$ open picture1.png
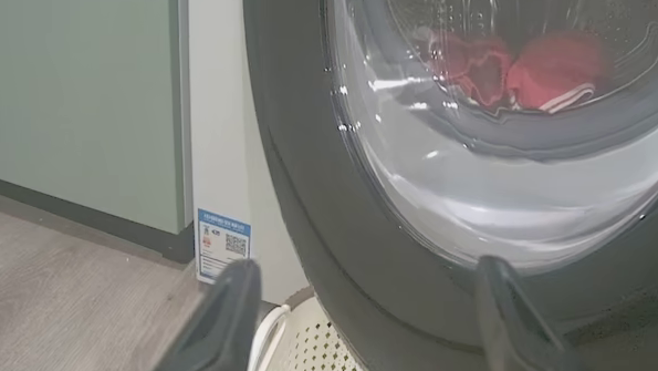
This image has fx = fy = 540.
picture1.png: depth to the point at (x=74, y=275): 78.8 cm.
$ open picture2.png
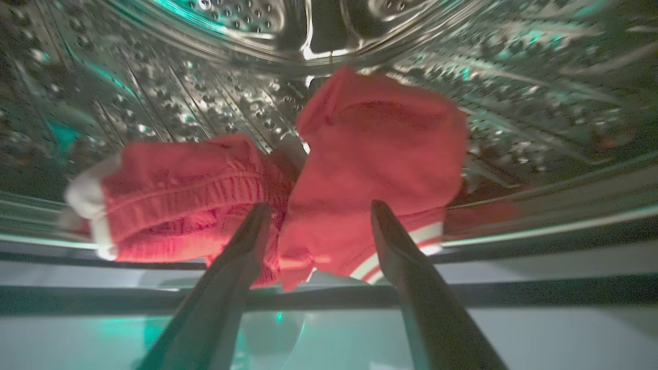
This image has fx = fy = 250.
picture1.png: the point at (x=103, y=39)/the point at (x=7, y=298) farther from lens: The point at (x=7, y=298).
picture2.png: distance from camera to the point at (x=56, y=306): 12.5 cm.
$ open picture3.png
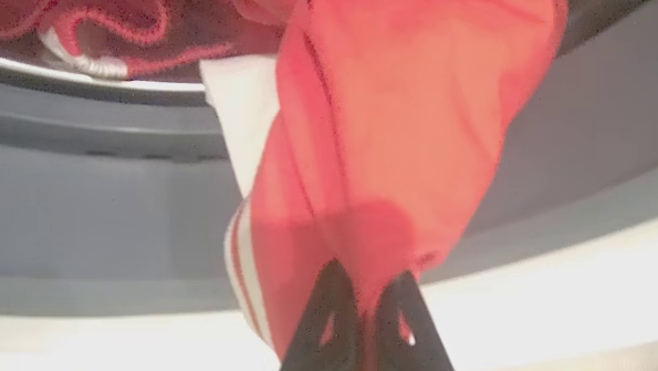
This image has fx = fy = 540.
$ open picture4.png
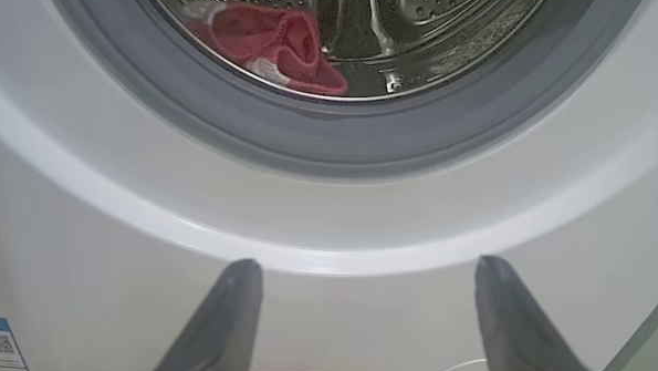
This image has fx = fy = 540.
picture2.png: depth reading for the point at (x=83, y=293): 13.5 cm.
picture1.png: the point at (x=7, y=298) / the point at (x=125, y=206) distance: 20.0 cm.
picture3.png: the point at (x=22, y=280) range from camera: 17.8 cm.
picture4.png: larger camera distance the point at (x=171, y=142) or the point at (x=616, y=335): The point at (x=616, y=335).
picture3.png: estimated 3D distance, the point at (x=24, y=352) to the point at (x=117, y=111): 12.4 cm.
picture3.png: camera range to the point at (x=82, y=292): 18.2 cm.
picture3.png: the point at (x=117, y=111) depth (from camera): 19.8 cm.
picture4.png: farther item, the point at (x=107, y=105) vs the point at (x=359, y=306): The point at (x=359, y=306).
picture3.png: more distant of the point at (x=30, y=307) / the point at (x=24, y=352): The point at (x=24, y=352).
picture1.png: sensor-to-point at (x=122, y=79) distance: 63.5 cm.
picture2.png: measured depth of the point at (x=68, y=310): 12.9 cm.
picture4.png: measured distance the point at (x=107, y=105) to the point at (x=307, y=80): 14.5 cm.
